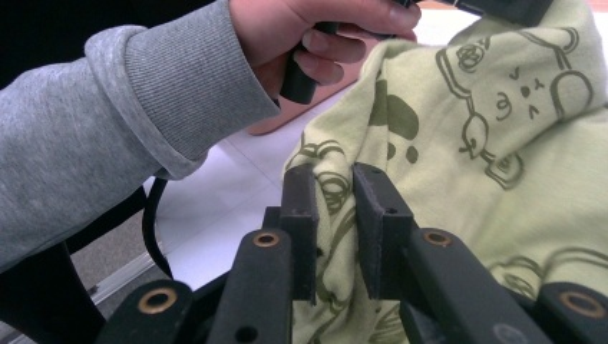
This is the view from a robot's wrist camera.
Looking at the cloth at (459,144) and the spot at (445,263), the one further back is the cloth at (459,144).
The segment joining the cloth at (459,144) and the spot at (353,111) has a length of five centimetres.
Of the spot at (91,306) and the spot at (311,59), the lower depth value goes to the spot at (311,59).
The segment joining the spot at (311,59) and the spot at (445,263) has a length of seventeen centimetres.
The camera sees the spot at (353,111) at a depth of thirteen centimetres.
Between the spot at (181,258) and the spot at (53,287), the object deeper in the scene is the spot at (53,287).
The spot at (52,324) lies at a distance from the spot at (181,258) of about nineteen centimetres.
